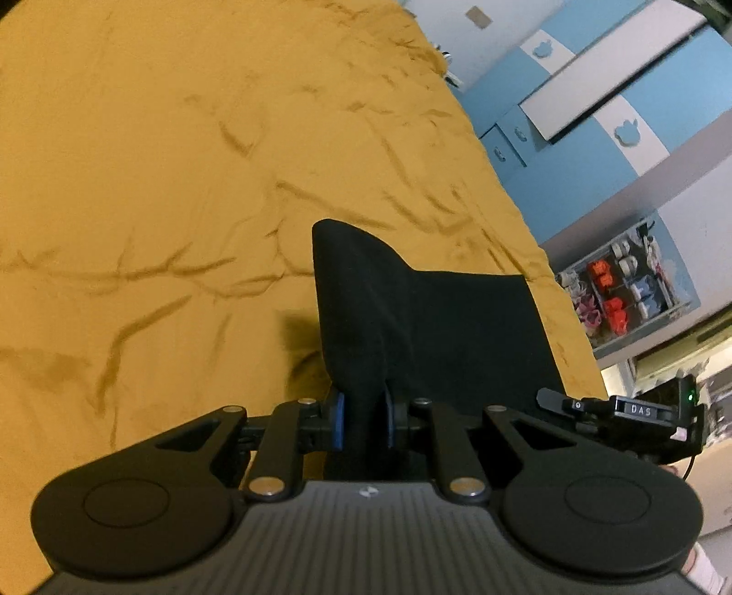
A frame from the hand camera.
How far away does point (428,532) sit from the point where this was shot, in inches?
about 1.9 in
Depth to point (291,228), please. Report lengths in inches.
about 12.1 in
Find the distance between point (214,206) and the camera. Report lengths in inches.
about 10.5 in
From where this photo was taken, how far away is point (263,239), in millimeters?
about 279 mm
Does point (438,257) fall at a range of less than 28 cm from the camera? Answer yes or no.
no
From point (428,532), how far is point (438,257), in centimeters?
about 37.9 cm
